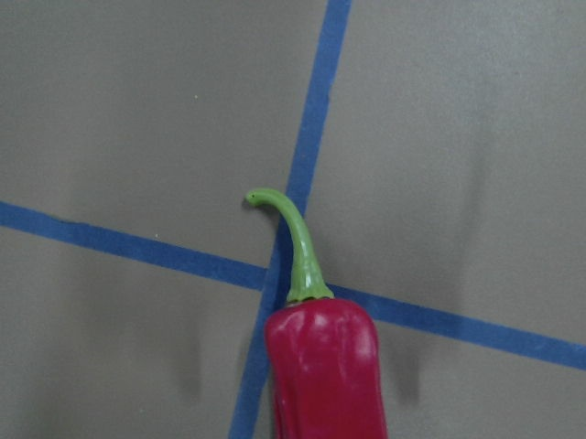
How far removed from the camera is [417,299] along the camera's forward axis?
0.175 m

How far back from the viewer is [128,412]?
0.584 feet

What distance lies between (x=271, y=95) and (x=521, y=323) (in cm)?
13.9

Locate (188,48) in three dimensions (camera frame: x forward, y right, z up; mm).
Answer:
(181, -45, 74)

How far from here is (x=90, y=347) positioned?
0.179 m

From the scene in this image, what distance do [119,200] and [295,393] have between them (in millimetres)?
107

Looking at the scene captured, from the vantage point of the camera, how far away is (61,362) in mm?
180

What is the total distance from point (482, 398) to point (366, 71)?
0.143 metres

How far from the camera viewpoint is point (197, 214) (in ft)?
0.587

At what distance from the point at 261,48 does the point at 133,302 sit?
120 mm

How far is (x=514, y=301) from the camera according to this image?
17.3 centimetres

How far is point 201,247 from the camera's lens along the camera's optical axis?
0.178 metres

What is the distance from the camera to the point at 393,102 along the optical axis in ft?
0.580

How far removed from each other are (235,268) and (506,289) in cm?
11.1

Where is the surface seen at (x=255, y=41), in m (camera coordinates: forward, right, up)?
(0.180, -0.016, 0.076)

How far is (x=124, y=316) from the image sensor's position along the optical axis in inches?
7.05

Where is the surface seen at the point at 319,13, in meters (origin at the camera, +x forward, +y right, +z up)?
(0.179, 0.011, 0.088)

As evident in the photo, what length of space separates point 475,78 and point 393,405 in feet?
0.457
